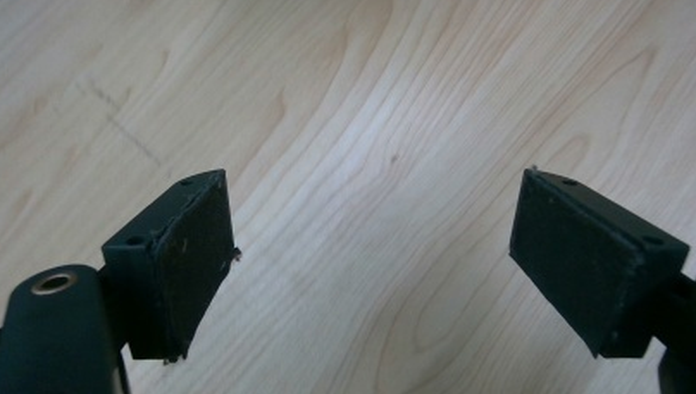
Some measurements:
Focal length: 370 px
Prompt: Verify: the surface at [445, 141] has smaller depth from the camera than the surface at [645, 289]. Yes or no?
Response: no

Prompt: What is the distance between the camera and the surface at [150, 14]?
Response: approx. 27.7 cm

Prompt: Let me know whether the surface at [47, 257] is farther from the camera than 30 cm. Yes or no?
Response: no

Prompt: How far does the camera sit from the surface at [493, 255]?
Response: approx. 15.2 cm

Prompt: Distance of the surface at [292, 377] from the lens?
Response: approx. 15.4 cm

